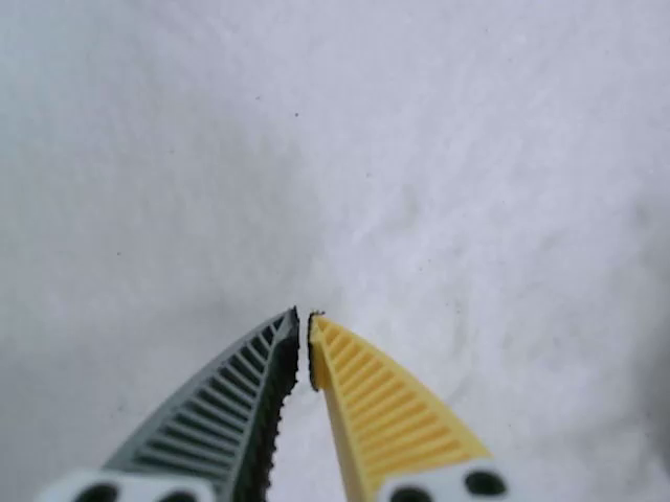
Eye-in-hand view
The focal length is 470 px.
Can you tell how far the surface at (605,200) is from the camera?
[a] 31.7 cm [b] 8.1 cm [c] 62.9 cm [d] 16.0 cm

d

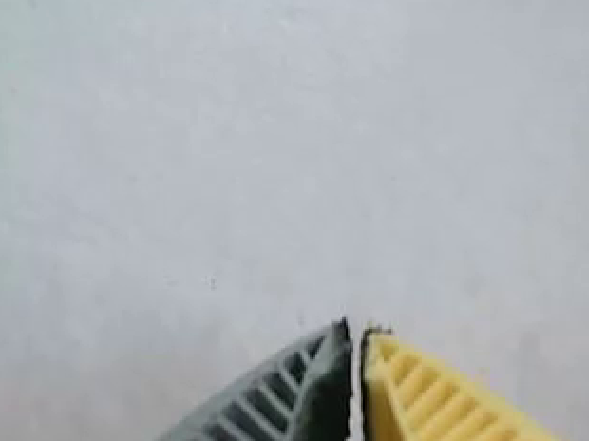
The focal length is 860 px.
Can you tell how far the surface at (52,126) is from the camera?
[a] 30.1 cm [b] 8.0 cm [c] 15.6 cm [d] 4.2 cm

a

